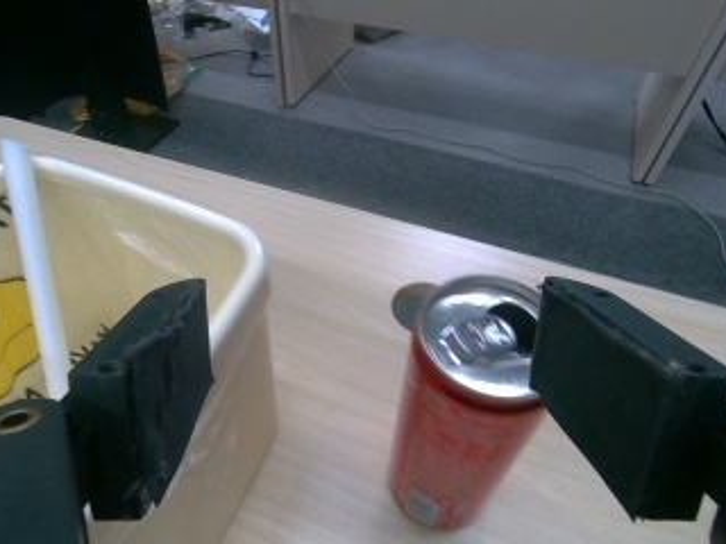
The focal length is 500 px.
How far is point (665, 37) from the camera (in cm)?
121.8
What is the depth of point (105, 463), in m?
0.067
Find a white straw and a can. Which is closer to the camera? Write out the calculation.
White straw: at (17, 164), depth ≈ 23.3 cm
Can: at (473, 409), depth ≈ 16.5 cm
Compare the depths: 16.5 < 23.3
Answer: can
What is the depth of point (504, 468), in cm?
20.4
